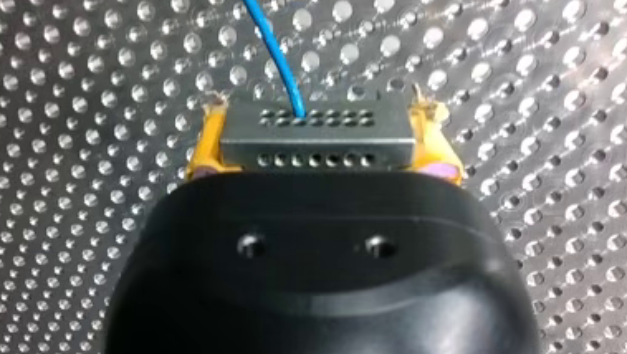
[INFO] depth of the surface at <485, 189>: 26.5 cm.
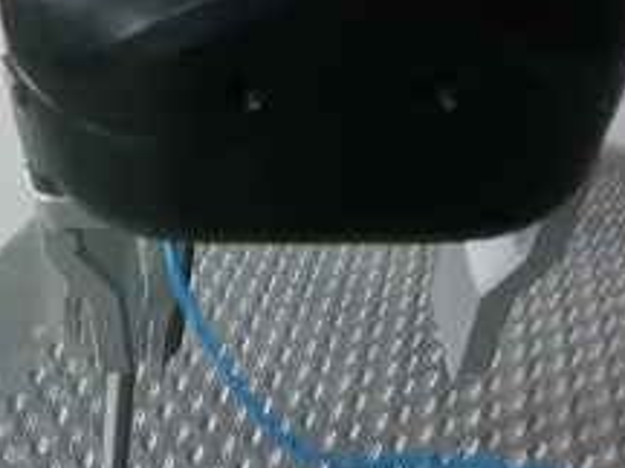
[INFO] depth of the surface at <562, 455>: 39.8 cm.
